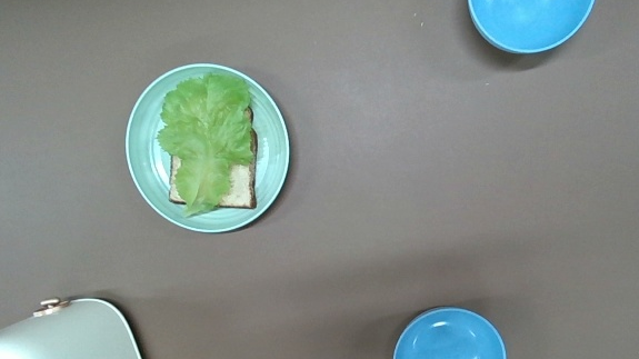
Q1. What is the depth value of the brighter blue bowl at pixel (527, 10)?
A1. Somewhere near 49.6 centimetres.

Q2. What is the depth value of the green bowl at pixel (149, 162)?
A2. Somewhere near 52.5 centimetres.

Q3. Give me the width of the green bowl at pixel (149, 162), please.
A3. About 19.6 centimetres.

